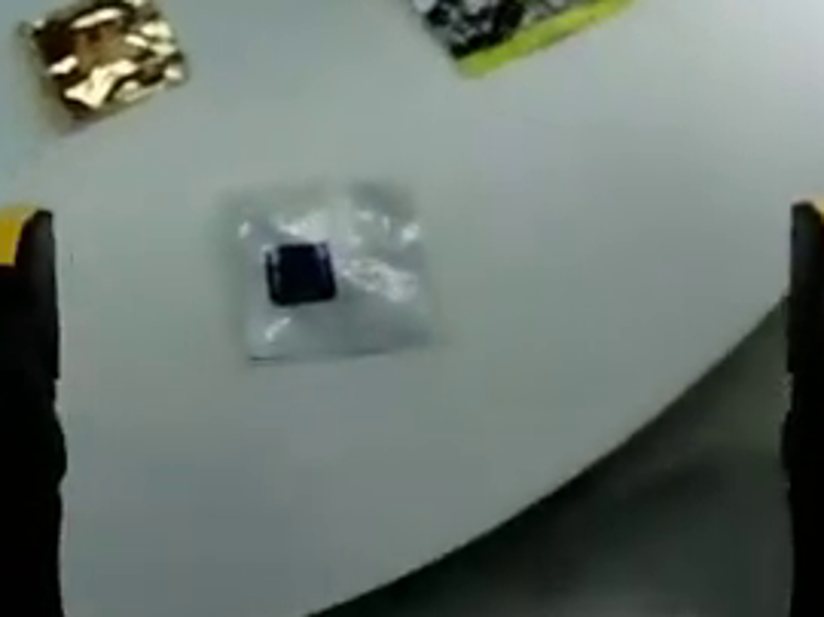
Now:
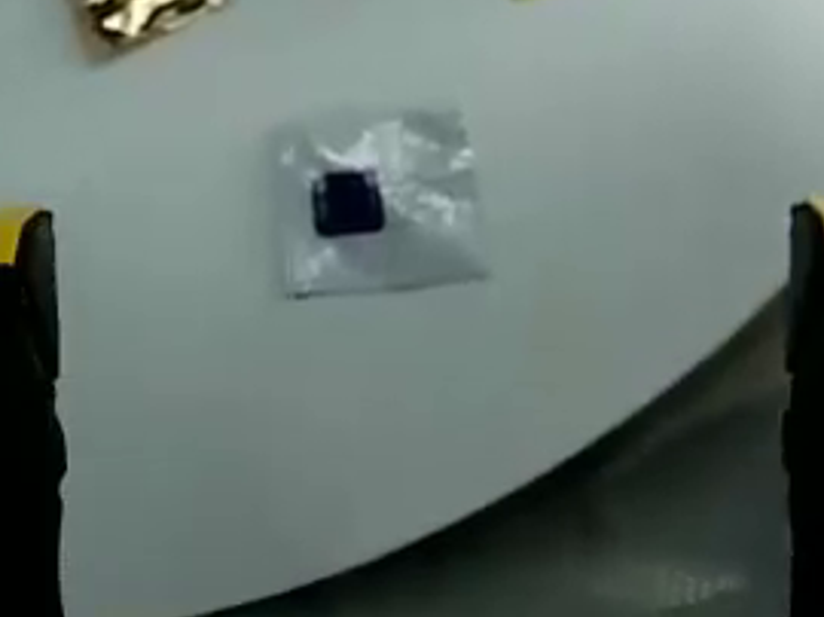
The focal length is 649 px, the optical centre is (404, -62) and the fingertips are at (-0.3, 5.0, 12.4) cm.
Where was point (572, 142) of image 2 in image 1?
[521, 214]
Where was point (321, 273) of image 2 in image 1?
[277, 340]
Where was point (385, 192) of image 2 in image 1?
[336, 263]
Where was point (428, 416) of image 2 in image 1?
[385, 474]
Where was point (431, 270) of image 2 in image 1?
[384, 337]
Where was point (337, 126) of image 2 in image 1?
[291, 199]
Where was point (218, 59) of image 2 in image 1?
[177, 131]
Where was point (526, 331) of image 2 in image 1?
[478, 394]
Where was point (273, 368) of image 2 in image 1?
[234, 428]
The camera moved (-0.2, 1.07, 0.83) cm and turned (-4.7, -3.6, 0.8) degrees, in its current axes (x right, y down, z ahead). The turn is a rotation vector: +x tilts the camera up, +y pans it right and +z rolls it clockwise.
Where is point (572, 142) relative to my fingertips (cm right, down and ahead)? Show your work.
Match in image 1: (521, 214)
Lens distortion: too large to triangulate
Depth by eye ≈ 22.1 cm
Right of the camera ≈ 6.0 cm
Down from the camera ≈ 7.4 cm
Offset = (right, down, depth) − fingertips = (6.0, 7.4, 22.1) − (-0.3, 5.0, 12.4) = (6.3, 2.4, 9.7) cm
If I closed now, would that point be between the fingertips? no
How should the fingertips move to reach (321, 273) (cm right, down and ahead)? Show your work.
Match in image 1: (277, 340)
Lens distortion: too large to triangulate
Depth by eye ≈ 18.0 cm
Right of the camera ≈ -2.6 cm
Down from the camera ≈ 10.3 cm
Offset = (right, down, depth) − fingertips = (-2.6, 10.3, 18.0) − (-0.3, 5.0, 12.4) = (-2.3, 5.3, 5.6) cm
If I closed now, would that point be between the fingertips? no
